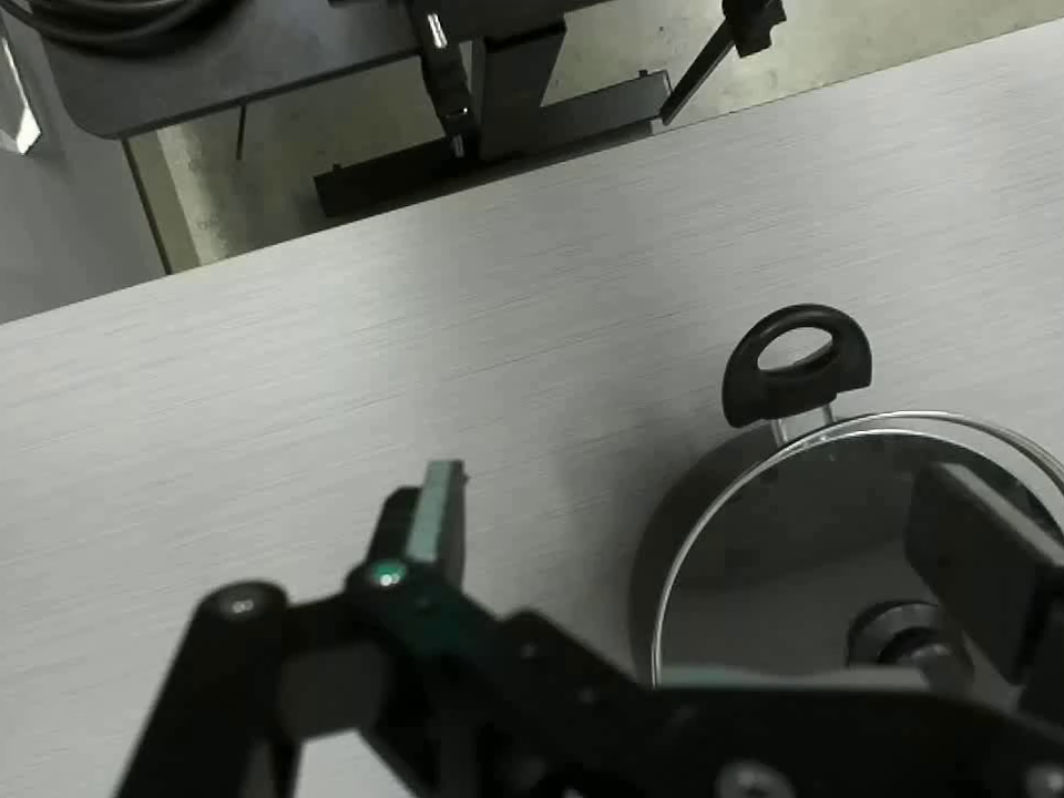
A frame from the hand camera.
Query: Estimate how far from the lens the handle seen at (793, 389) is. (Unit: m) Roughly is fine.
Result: Around 0.43 meters.
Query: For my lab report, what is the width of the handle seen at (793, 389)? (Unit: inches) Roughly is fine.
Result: The handle seen at (793, 389): about 3 inches.
